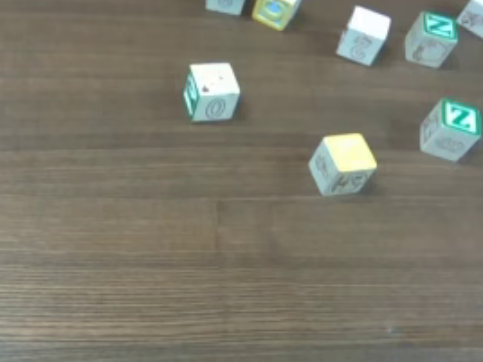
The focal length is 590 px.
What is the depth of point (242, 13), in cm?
49.8
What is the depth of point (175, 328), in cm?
34.6
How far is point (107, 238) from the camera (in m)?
0.37
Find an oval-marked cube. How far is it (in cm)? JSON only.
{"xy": [451, 128], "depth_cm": 42.3}
